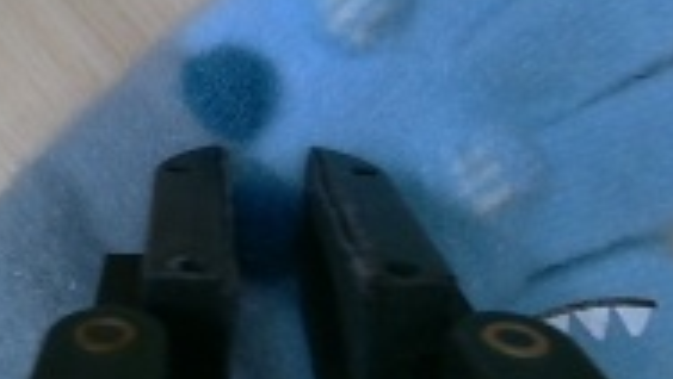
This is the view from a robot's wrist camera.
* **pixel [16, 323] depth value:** 9.1 centimetres
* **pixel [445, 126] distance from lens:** 10.3 centimetres
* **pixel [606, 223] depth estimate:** 11.4 centimetres
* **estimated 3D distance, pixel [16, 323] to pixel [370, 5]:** 6.4 centimetres
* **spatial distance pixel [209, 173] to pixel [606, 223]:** 5.7 centimetres
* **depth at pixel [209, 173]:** 8.7 centimetres
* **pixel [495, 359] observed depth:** 6.6 centimetres
